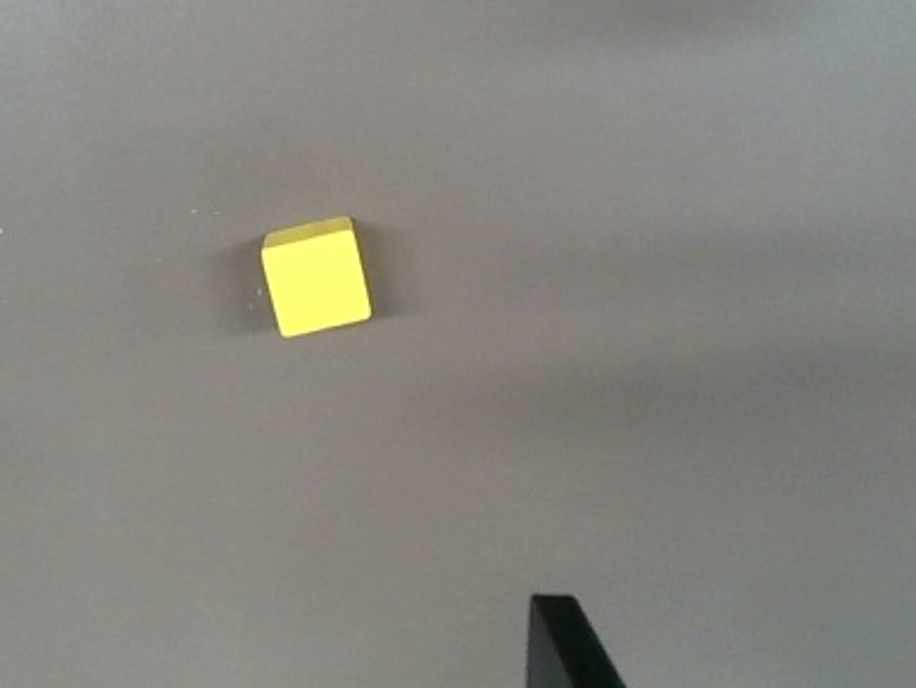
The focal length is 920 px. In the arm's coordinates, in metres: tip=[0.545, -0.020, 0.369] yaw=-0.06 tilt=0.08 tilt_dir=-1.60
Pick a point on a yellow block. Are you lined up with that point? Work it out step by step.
Yellow block: at (312, 265)
Spot straight below the gripper: (298, 274)
Offset right in the image ≈ 0.008 m
Offset up in the image ≈ 0.004 m
Image right, in the arm's axes = (cos(yaw), sin(yaw)) = (cos(-0.06), sin(-0.06)) = (0.998, -0.060)
Image up, in the arm's axes = (-sin(yaw), cos(yaw)) = (0.060, 0.998)
Move = offset right · image right + offset up · image up = 0.008 · (0.998, -0.060) + 0.004 · (0.060, 0.998) = (0.008, 0.004) m
Target = tip + move = (0.545, -0.020) + (0.008, 0.004) = (0.553, -0.016) m
Distance to move = √(0.008² + 0.004²) = 0.009 m
Lined up (within 0.02 m)? 0.009 < 0.02, so yes
